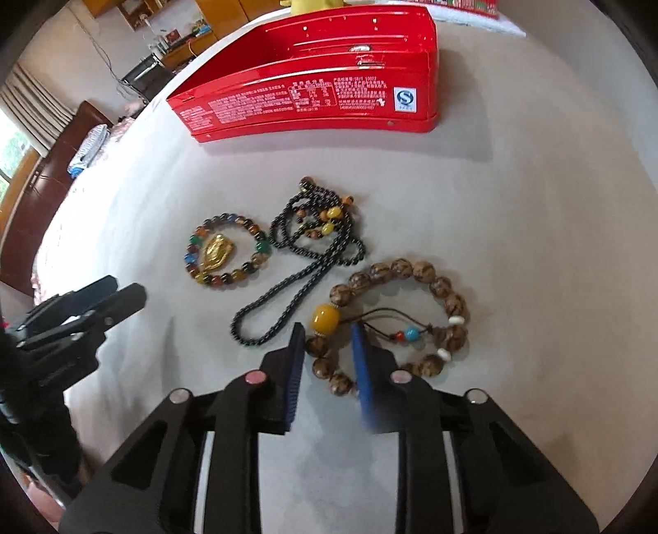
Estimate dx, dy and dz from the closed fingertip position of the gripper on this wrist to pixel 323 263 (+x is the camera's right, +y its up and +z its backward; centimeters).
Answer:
(-0.5, 3.9, -0.9)

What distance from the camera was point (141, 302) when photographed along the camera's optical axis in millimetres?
136

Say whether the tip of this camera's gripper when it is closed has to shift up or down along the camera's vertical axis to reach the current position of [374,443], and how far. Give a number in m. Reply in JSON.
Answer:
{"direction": "down", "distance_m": 0.050}

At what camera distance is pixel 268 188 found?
17.4cm

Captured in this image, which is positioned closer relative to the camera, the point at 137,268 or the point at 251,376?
the point at 251,376

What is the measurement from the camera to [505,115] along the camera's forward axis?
0.155 m

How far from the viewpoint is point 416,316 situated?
12.0 centimetres

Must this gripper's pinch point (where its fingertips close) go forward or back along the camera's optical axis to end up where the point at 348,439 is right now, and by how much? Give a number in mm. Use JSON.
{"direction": "back", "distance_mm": 24}

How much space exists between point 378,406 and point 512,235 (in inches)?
4.91

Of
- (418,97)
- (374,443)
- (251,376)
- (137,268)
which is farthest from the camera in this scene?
(137,268)

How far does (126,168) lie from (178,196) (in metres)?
0.215

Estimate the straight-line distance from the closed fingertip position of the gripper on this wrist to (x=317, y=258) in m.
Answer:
0.044

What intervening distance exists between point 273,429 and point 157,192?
0.862 feet

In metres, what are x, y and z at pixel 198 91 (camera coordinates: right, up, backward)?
(-0.116, 0.156, -0.158)

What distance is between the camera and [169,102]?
169 mm

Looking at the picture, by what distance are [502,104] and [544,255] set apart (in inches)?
6.42

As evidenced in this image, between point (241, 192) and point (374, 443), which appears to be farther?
point (241, 192)

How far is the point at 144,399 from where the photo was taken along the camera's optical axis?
0.134 m

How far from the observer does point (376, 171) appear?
0.515ft

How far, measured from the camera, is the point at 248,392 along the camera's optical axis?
0.069 metres

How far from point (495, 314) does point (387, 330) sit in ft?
0.194

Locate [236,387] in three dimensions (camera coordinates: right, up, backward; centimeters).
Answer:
(-3.0, -3.8, -7.1)

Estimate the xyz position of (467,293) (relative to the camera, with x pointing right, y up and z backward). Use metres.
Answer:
(0.072, -0.013, -0.117)

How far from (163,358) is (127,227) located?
0.168 m

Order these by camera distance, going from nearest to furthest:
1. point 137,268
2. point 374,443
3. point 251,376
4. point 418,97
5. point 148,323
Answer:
point 251,376 → point 374,443 → point 418,97 → point 148,323 → point 137,268

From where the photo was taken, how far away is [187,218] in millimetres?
185

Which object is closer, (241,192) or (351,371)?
(351,371)
